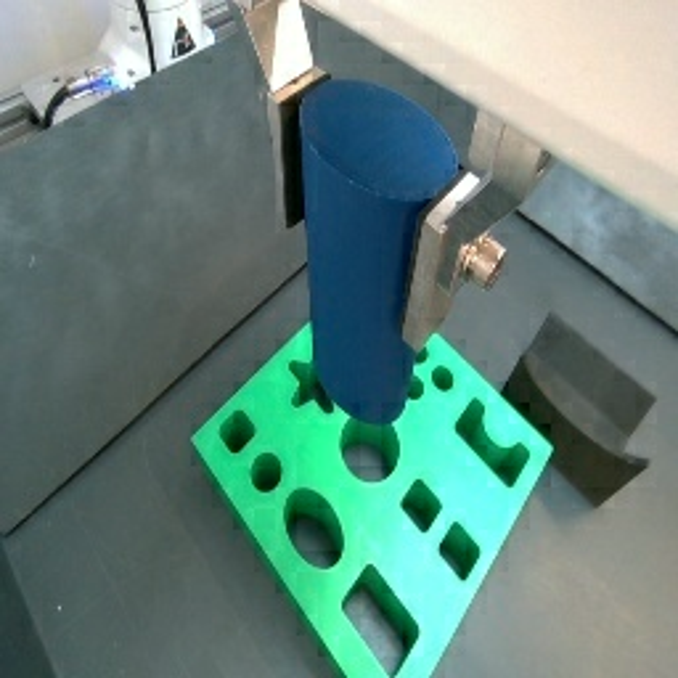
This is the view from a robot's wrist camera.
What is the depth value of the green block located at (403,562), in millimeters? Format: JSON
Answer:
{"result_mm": 325}
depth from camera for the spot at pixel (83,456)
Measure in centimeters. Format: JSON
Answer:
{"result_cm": 38.9}
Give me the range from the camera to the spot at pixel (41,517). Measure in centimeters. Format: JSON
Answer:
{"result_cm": 37.3}
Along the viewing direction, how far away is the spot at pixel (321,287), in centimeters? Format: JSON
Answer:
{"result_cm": 15.9}
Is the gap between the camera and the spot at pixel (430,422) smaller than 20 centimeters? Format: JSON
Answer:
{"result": false}
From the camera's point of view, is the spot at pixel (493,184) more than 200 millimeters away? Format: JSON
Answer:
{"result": false}
